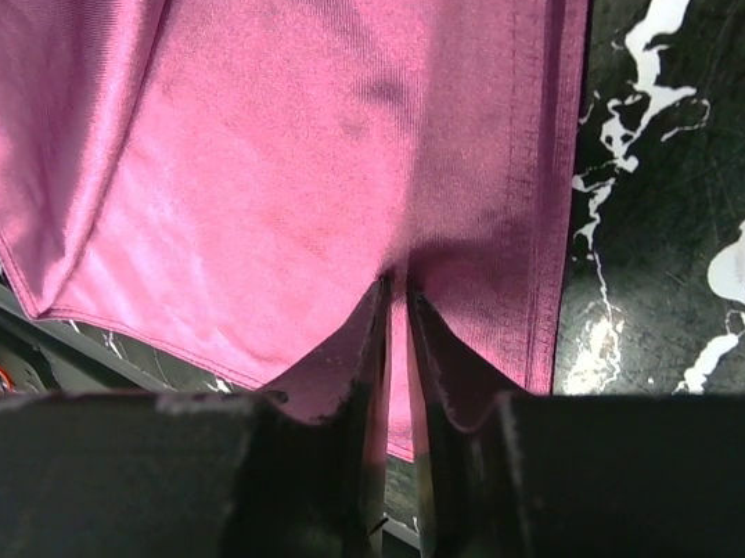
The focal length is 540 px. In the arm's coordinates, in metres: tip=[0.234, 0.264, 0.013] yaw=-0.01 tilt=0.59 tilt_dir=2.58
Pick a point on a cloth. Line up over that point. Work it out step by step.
Cloth: pixel (236, 107)
Going straight down, the gripper lands at: (396, 298)
Error right in the picture ≈ -0.047 m
Error up in the picture ≈ 0.048 m
Picture right, in the arm's axes = (cos(yaw), sin(yaw)) = (cos(-0.01), sin(-0.01)) = (1.000, -0.010)
Picture up, in the arm's axes = (-sin(yaw), cos(yaw)) = (0.010, 1.000)
Move = error right × picture right + error up × picture up = -0.047 × (1.000, -0.010) + 0.048 × (0.010, 1.000) = (-0.047, 0.048) m
Target = tip + move = (0.234, 0.264) + (-0.047, 0.048) = (0.187, 0.312) m
Length of the move = √((-0.047)² + 0.048²) = 0.067 m
Lined up before the move (within 0.02 m)? 0.067 ≥ 0.02, so no
